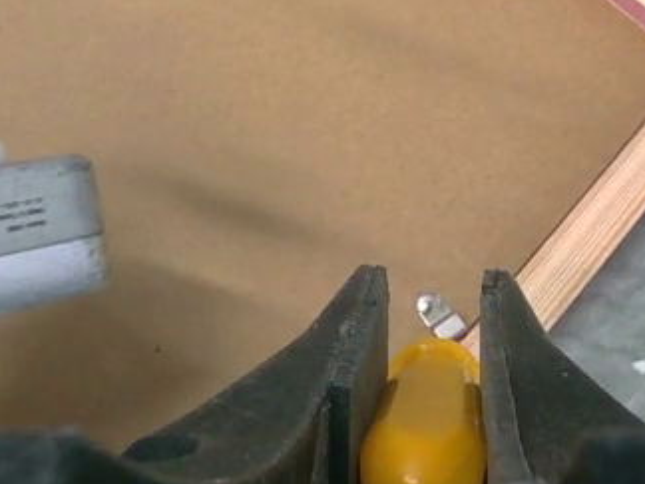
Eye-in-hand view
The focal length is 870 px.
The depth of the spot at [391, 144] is 10 inches.
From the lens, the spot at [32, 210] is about 6 inches away.
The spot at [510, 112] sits 10 inches from the camera.
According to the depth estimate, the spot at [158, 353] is 9 inches from the camera.
